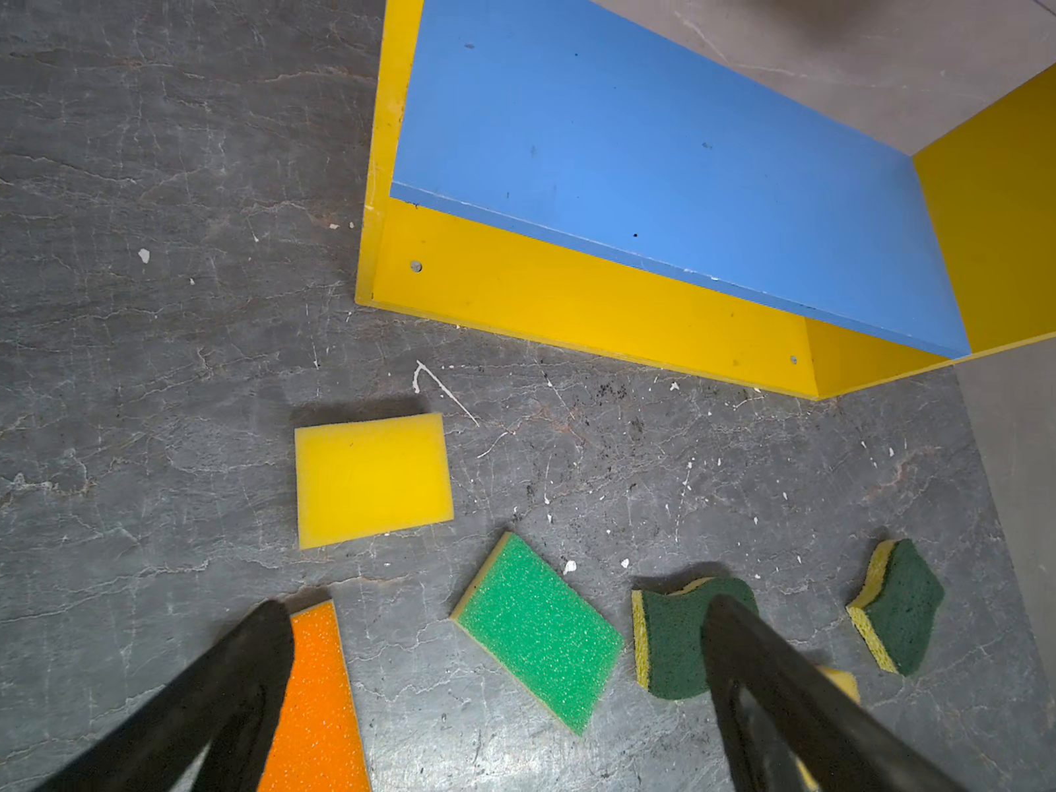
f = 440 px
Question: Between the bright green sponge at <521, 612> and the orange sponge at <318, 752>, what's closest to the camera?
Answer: The orange sponge.

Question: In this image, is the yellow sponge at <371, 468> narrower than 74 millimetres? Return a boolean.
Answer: False

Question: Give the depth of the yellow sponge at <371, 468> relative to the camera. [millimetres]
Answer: Roughly 295 millimetres.

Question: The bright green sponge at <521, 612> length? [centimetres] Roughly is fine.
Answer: Roughly 12 centimetres.

